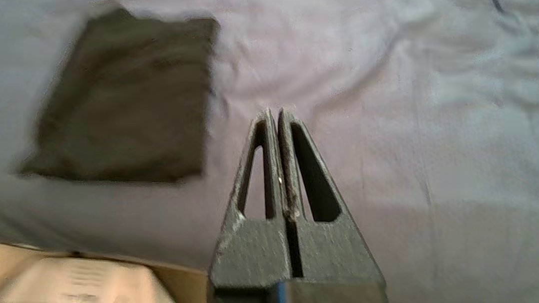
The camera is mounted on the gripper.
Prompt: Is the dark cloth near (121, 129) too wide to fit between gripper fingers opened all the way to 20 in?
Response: nope

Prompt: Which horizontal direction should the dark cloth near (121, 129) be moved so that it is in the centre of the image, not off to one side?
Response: right

